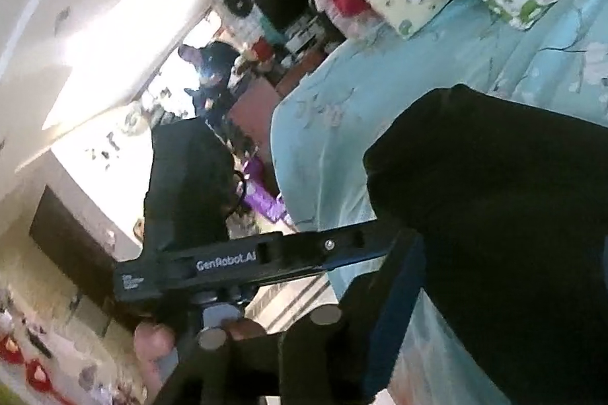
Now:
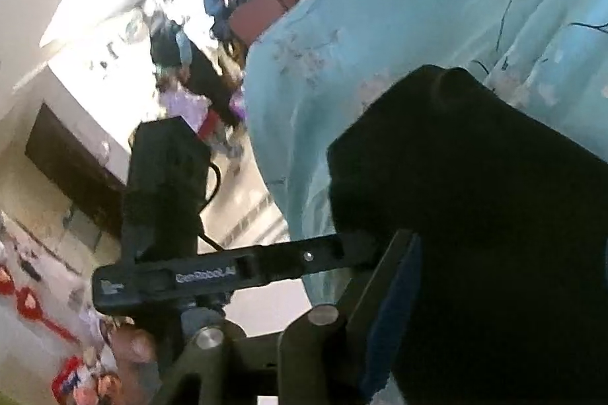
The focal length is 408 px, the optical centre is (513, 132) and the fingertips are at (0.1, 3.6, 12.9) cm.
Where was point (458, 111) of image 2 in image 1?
[464, 111]
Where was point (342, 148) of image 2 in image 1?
[373, 152]
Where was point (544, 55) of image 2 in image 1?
[525, 74]
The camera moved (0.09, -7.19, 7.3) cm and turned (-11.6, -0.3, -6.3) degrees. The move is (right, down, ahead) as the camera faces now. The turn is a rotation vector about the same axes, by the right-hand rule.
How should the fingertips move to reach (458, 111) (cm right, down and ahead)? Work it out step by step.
Match in image 1: (464, 111)
Lens distortion: small
With the camera's turn undone = (464, 111) rotated by (11.6, 0.3, 6.3) degrees = (472, 21)
Parallax in y = 21 − 111 = -90 px
Pixels from centre = 21 − 132 = -111 px
Depth = (focal length × move down − pixels from centre × move ahead) / parallax = (408 × (-7.19) − (-111) × 7.3) / (-90) = (-2933.52 − (-810.3)) / (-90) = -2123.22 / (-90) = 23.6 cm
Right of the camera = (x − centre x) × depth / focal length = (458 − 513) × 23.6 / 408 = -3.2 cm
Down from the camera = (y − centre y) × depth / focal length = (111 − 132) × 23.6 / 408 = -1.2 cm
From the fingertips = (right, down, depth) − fingertips = (-3.2, -1.2, 23.6) − (0.1, 3.6, 12.9) = (-3.3, -4.8, 10.7) cm
Is that point where the fingertips would close? no
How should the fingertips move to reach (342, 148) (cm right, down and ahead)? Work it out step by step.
Match in image 1: (373, 152)
Lens distortion: small
With the camera's turn undone = (373, 152) rotated by (11.6, 0.3, 6.3) degrees = (377, 53)
Parallax in y = 53 − 148 = -95 px
Pixels from centre = 53 − 132 = -79 px
Depth = (focal length × move down − pixels from centre × move ahead) / parallax = (408 × (-7.19) − (-79) × 7.3) / (-95) = (-2933.52 − (-576.7)) / (-95) = -2356.82 / (-95) = 24.8 cm
Right of the camera ≈ -11.1 cm
Down from the camera ≈ 1.0 cm
From the fingertips = (right, down, depth) − fingertips = (-11.1, 1.0, 24.8) − (0.1, 3.6, 12.9) = (-11.2, -2.6, 11.9) cm
Is that point where the fingertips would close? no
